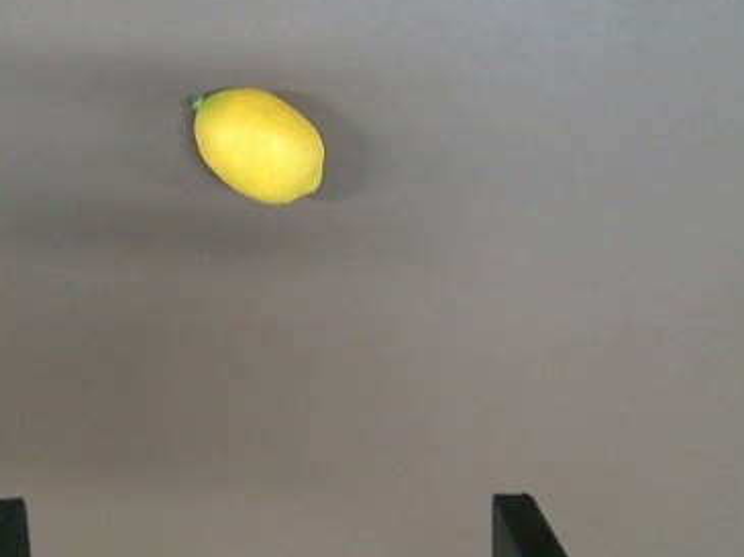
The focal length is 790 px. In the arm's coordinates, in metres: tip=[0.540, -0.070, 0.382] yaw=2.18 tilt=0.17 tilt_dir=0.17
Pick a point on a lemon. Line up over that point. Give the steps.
Lemon: at (257, 143)
Spot straight below the gripper: (333, 156)
Gap right in the picture ≈ -0.044 m
Gap up in the picture ≈ 0.019 m
Picture right, in the arm's axes = (cos(yaw), sin(yaw)) = (cos(2.18), sin(2.18)) = (-0.572, 0.820)
Picture up, in the arm's axes = (-sin(yaw), cos(yaw)) = (-0.820, -0.572)
Move = gap right × picture right + gap up × picture up = -0.044 × (-0.572, 0.820) + 0.019 × (-0.820, -0.572) = (0.010, -0.047) m
Goal = tip + move = (0.540, -0.070) + (0.010, -0.047) = (0.550, -0.117) m
Length of the move = √(0.010² + (-0.047)²) = 0.048 m
Lined up before moving (within 0.02 m)? 0.048 ≥ 0.02, so no
